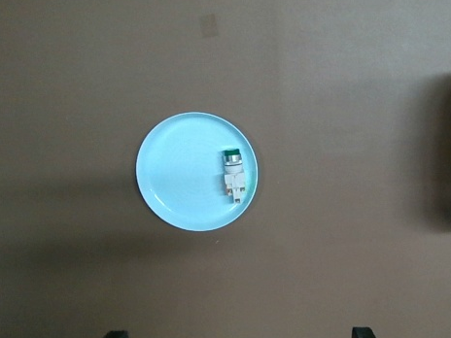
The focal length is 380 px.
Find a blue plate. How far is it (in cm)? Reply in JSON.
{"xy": [180, 169], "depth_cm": 58.4}
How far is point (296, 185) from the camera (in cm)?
60.1
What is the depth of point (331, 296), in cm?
65.1
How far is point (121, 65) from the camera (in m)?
0.55
